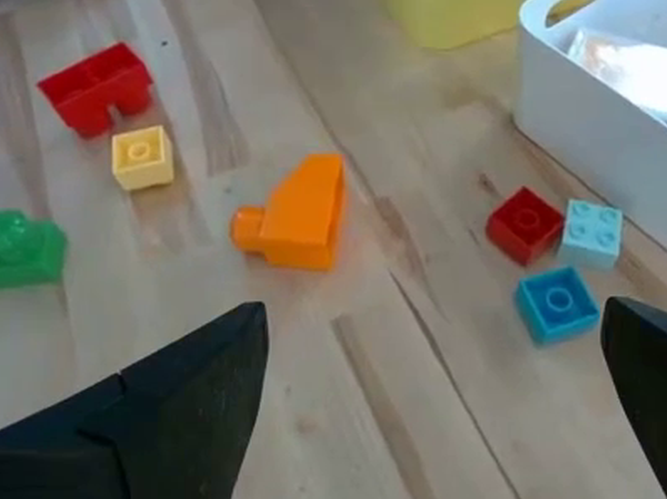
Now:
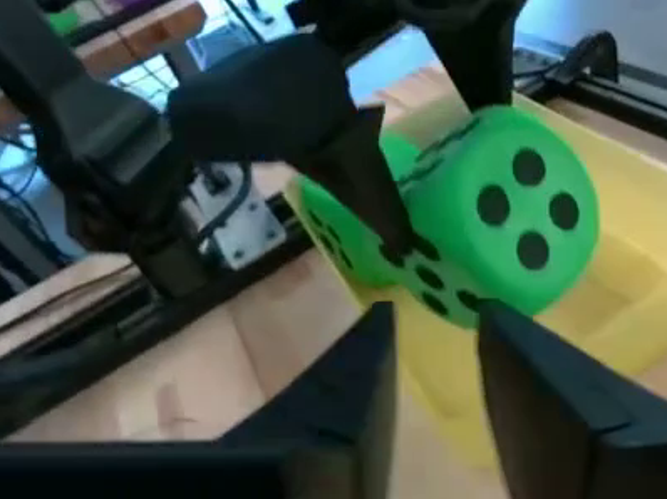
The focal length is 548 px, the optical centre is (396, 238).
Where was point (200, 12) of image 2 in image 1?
out of view
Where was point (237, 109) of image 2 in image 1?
moved
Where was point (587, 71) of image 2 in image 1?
out of view
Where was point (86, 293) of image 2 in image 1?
out of view
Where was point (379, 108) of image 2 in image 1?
out of view
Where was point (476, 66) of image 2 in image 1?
out of view
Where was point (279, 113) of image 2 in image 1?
moved
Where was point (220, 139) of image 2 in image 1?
moved
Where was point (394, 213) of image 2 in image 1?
out of view
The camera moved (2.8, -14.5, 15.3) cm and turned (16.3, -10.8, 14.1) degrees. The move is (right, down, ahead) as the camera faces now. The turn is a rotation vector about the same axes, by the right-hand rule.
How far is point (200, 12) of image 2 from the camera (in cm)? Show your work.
In image 1: out of view, so can't triangulate
Estimated depth ≈ 121.5 cm
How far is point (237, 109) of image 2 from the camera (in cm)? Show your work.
In image 1: it moved, so can't triangulate
Estimated depth ≈ 15.5 cm
